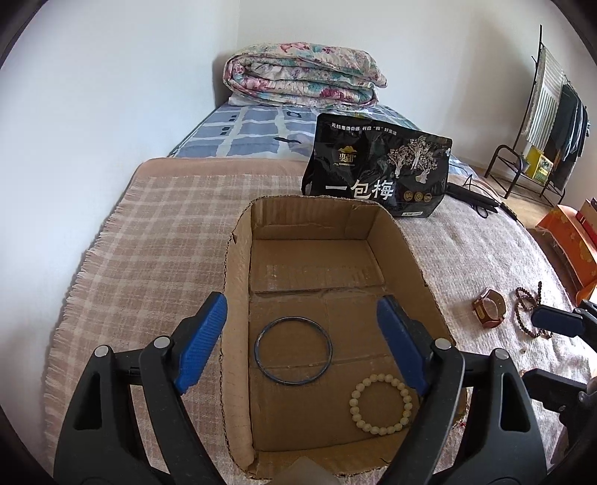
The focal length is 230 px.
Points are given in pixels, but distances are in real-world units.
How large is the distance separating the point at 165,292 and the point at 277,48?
3.245 ft

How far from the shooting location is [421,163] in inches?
12.31

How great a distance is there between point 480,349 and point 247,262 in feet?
1.004

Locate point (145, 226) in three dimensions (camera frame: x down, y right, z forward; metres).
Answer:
(-0.013, -0.232, 0.289)

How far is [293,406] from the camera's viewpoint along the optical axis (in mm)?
153

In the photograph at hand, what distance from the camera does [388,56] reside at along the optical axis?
109.5 centimetres

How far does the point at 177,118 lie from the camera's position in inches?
21.18

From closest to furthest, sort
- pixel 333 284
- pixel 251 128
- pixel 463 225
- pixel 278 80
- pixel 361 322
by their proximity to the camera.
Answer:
pixel 361 322, pixel 333 284, pixel 463 225, pixel 251 128, pixel 278 80

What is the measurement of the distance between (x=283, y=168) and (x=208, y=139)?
317mm

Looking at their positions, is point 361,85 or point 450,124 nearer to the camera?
point 361,85

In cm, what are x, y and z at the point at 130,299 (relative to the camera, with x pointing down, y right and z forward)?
(7.3, -19.3, 20.3)

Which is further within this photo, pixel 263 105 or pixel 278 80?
pixel 263 105

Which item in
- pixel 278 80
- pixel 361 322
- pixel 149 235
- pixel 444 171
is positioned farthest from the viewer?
pixel 278 80

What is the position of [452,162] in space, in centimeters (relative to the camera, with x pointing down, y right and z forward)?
(-26.7, 56.0, 68.0)

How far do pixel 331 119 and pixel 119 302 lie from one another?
1.112 ft

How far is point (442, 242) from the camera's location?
0.327 metres

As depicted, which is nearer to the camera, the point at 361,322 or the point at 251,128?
the point at 361,322

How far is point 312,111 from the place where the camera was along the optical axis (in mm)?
878

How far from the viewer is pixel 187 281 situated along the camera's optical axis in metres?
0.235

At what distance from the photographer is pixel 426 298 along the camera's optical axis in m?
0.184

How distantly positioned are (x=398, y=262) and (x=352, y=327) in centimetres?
8.6

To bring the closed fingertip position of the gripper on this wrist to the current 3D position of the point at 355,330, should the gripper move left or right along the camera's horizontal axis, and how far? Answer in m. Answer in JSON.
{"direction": "right", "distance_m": 0.056}

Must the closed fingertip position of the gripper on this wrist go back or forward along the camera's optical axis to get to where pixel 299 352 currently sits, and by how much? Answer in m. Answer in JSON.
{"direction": "forward", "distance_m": 0.060}

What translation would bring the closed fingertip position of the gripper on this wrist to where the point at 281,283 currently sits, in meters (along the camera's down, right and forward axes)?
(0.017, -0.019, 0.112)

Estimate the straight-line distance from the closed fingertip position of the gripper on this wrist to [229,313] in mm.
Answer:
66

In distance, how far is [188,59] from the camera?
49.4cm

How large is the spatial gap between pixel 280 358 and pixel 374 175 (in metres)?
0.263
